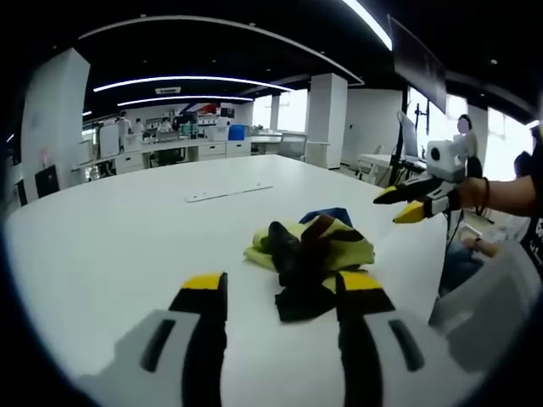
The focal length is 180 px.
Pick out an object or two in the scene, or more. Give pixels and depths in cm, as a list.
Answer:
- crumpled garment (311,254): 21.8 cm

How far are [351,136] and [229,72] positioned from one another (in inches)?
160.96

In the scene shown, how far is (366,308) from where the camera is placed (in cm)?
6.7

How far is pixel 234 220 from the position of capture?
1.307 feet

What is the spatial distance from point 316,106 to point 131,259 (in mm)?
4969

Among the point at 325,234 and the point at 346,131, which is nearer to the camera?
the point at 325,234

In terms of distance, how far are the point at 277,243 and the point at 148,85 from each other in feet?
20.970

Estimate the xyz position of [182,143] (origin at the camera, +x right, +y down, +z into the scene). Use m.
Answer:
(-1.418, -0.825, 2.272)

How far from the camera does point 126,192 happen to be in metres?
0.500

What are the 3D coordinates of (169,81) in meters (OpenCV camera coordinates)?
(-3.437, -3.687, 3.889)

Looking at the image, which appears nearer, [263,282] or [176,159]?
[263,282]

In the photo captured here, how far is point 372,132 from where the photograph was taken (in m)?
4.331

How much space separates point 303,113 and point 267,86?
1.569 metres

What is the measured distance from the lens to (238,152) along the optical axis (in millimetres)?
2528

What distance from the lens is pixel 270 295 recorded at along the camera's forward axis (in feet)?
0.713

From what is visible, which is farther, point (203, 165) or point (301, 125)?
point (301, 125)

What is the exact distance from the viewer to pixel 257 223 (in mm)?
395

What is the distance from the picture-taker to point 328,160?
448.0cm
